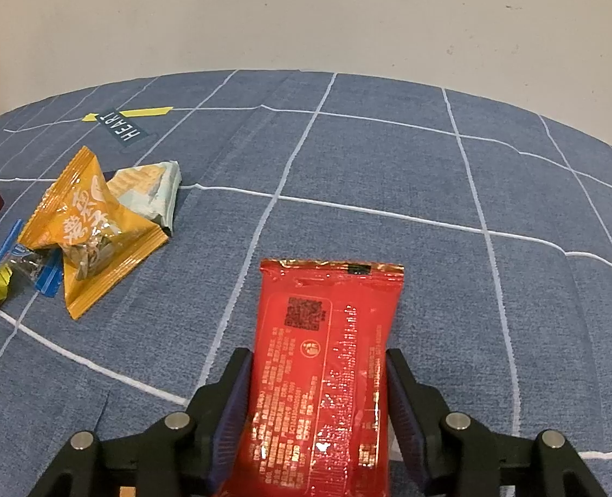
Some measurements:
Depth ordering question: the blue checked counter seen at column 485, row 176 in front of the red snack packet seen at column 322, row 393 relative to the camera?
No
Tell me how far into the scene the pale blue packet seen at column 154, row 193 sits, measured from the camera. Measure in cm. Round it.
Around 18 centimetres.
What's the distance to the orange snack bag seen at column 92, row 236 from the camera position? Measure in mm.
I'd estimate 140 millimetres.
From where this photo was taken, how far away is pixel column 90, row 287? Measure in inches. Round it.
Maybe 6 inches.
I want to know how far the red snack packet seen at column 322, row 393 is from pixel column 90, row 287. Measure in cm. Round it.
My estimate is 13 centimetres.
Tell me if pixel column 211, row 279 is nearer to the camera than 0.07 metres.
No
